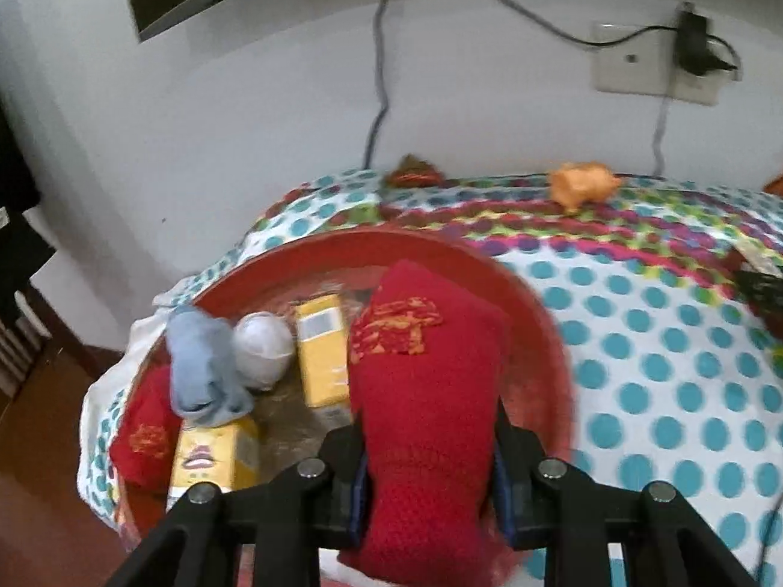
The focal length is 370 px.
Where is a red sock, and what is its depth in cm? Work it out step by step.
Position in the image: (428, 383)
Edge pixels: (360, 420), (494, 435)
Apparent span = sqrt((494 - 360)**2 + (435 - 420)**2) = 135 px
Physical span ~ 3.4 cm
Distance from the camera = focal length * physical span / apparent span = 370 * 3.4 / 135 = 9.3 cm
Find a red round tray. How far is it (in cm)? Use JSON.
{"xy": [532, 298], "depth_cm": 23.9}
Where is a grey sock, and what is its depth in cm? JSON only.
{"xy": [202, 364], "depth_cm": 18.8}
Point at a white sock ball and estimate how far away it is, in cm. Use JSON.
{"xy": [264, 348], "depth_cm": 23.8}
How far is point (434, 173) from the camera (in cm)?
44.9
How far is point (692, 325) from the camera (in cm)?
24.2
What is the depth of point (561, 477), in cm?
7.1
